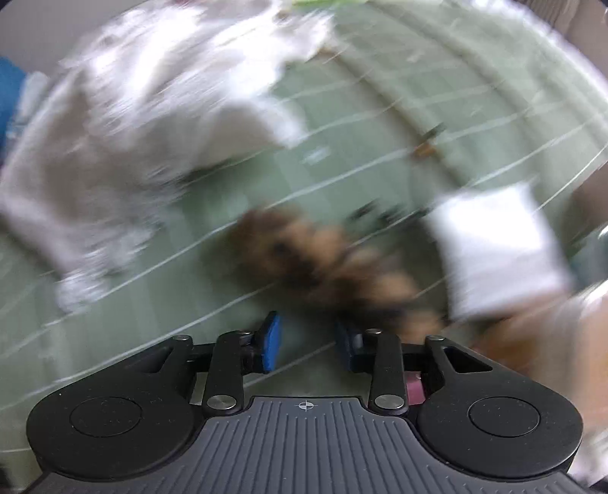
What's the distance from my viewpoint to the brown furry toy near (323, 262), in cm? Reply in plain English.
Looking through the camera, the brown furry toy near (323, 262) is about 15.7 centimetres away.
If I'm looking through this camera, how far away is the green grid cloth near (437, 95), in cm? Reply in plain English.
Along the camera's viewing axis, the green grid cloth near (437, 95) is 24.6 centimetres out.
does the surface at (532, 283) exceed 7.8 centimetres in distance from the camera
Yes
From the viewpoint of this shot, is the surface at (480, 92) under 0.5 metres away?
Yes
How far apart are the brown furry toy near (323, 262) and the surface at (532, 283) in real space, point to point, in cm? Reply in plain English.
The estimated distance from the surface at (532, 283) to the brown furry toy near (323, 262) is 15.2 centimetres.
